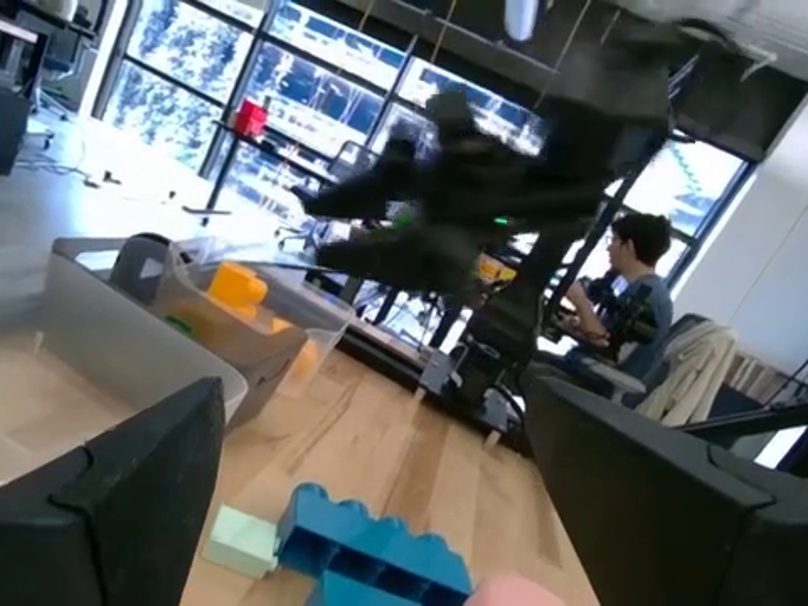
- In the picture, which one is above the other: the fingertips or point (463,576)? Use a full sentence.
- In the picture, the fingertips are above point (463,576).
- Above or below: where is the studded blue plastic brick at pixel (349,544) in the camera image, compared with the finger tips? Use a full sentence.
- The studded blue plastic brick at pixel (349,544) appears below the finger tips in the camera image.
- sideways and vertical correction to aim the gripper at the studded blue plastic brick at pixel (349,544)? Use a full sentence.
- For a straight-on approach to the studded blue plastic brick at pixel (349,544), shift the end effector 0.2 centimetres left and 19.8 centimetres down.
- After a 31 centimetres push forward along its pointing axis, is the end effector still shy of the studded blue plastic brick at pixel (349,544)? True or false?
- False.
